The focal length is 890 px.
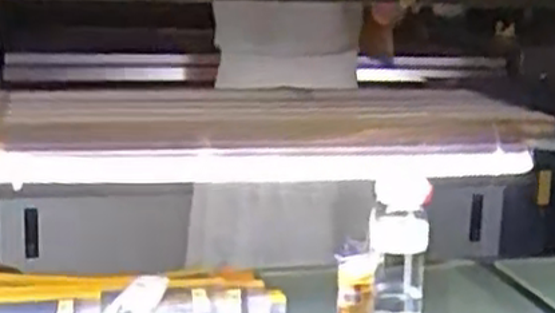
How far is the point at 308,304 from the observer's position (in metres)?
1.416

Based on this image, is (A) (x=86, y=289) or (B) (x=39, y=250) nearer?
(A) (x=86, y=289)

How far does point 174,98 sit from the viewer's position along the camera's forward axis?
4.345 feet

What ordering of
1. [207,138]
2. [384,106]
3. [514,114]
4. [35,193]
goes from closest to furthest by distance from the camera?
[207,138] < [514,114] < [384,106] < [35,193]

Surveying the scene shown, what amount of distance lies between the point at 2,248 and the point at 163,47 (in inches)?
23.10

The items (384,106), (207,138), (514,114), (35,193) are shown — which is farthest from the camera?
(35,193)

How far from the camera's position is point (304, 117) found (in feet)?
4.397

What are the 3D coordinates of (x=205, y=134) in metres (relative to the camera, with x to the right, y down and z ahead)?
(-0.095, -0.029, 1.159)

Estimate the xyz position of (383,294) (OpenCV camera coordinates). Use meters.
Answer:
(0.160, 0.209, 1.348)

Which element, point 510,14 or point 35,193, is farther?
point 35,193

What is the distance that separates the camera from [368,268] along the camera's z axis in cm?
124.1

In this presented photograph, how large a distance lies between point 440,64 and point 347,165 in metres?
0.271

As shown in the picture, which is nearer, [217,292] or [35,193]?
[217,292]

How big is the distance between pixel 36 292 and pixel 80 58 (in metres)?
0.637

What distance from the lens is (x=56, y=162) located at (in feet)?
3.236

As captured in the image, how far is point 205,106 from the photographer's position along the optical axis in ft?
4.425

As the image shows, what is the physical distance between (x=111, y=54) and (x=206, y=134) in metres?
0.777

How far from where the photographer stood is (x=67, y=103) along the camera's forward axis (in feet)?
3.745

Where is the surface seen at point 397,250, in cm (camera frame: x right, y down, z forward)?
(18.2, 14.2, 134.3)

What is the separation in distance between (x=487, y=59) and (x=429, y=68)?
0.418ft

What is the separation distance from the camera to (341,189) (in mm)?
1977

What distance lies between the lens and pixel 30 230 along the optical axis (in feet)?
6.000

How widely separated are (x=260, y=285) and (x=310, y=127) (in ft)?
0.915
